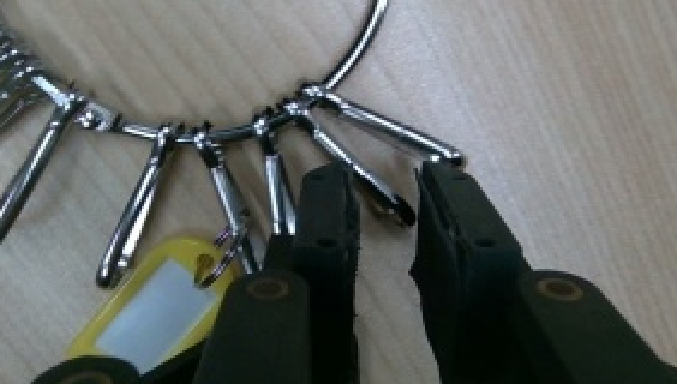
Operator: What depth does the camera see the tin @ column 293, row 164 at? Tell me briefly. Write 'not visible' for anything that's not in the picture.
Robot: not visible
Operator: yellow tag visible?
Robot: yep
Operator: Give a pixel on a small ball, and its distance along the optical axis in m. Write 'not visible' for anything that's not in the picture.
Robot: not visible
